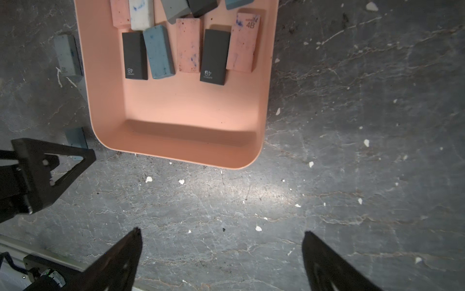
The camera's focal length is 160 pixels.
Sweeping left in the camera image, does the gripper travel away from or toward the dark grey eraser at <65, 43>? toward
Loading items starting from the right side of the image, is the dark grey eraser at <65, 43> loaded before or after the light blue eraser at <155, 34>? after
